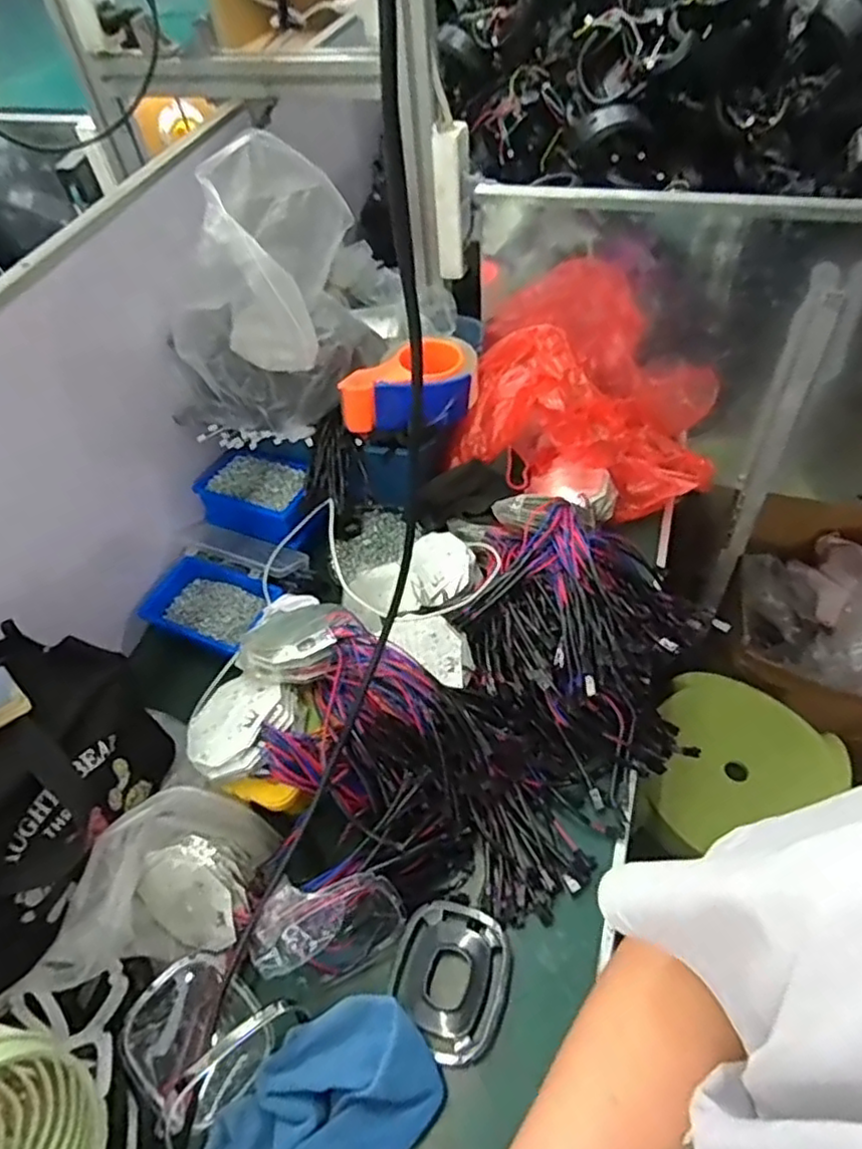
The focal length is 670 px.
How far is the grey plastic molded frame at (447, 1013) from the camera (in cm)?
56.9
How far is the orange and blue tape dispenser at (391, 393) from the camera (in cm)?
79.0
